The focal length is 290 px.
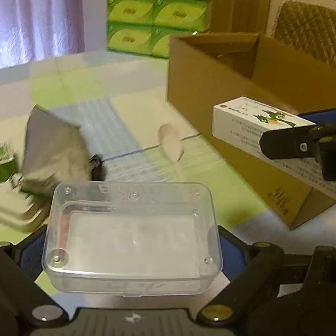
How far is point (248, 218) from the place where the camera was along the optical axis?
1.090 feet

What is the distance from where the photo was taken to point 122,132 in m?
0.445

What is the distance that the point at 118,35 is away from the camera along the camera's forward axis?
0.701 metres

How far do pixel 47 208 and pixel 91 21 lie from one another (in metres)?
1.264

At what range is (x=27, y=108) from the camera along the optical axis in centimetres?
48.1

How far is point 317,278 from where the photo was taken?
0.075m

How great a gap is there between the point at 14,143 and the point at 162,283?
37.4cm

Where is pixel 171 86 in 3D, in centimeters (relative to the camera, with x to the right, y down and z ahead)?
(0.9, -14.4, 49.9)

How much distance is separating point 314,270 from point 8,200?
0.300 metres

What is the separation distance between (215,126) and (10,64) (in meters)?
1.520

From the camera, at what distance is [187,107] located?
469 millimetres

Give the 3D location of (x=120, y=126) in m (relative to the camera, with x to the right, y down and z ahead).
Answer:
(-0.076, -0.067, 0.461)

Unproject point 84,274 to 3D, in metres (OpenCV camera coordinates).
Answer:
(-0.035, 0.046, 0.116)

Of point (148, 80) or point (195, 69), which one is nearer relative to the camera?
point (195, 69)

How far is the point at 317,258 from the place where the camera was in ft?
0.281

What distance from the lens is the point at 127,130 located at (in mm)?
452

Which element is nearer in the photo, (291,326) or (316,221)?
(291,326)

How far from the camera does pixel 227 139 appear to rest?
8.60 inches

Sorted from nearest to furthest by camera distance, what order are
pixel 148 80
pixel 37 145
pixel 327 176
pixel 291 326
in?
pixel 291 326 → pixel 327 176 → pixel 37 145 → pixel 148 80

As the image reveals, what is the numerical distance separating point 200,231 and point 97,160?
253mm

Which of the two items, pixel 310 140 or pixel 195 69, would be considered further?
pixel 195 69

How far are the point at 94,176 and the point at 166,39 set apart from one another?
474 mm

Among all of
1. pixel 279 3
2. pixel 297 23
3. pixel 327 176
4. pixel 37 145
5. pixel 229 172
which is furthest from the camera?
pixel 279 3
